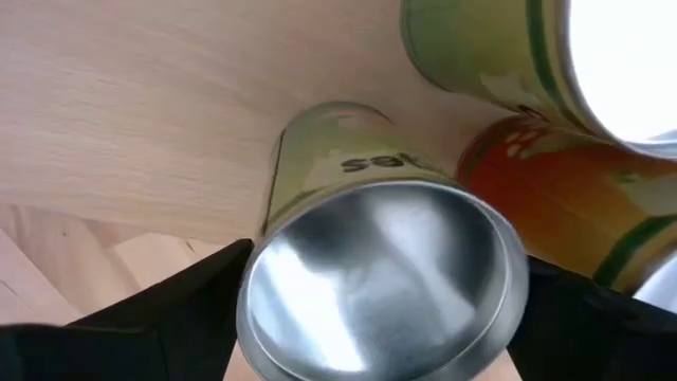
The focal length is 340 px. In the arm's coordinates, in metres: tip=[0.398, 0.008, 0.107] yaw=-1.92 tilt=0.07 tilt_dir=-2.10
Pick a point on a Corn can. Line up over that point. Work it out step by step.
Corn can: pixel (582, 194)
Spot straight below the gripper: (369, 249)
Offset right in the image ≈ 0.076 m
Offset up in the image ≈ 0.013 m
Image right, in the arm's axes = (cos(yaw), sin(yaw)) = (cos(-1.92), sin(-1.92)) = (-0.342, -0.940)
Image up, in the arm's axes = (-sin(yaw), cos(yaw)) = (0.940, -0.342)
Move = offset right × image right + offset up × image up = 0.076 × (-0.342, -0.940) + 0.013 × (0.940, -0.342) = (-0.014, -0.076) m
Target = tip + move = (0.398, 0.008) + (-0.014, -0.076) = (0.384, -0.068) m
Distance to move = √((-0.014)² + (-0.076)²) = 0.077 m
Lined up to begin with (within 0.02 m)? 0.077 ≥ 0.02, so no
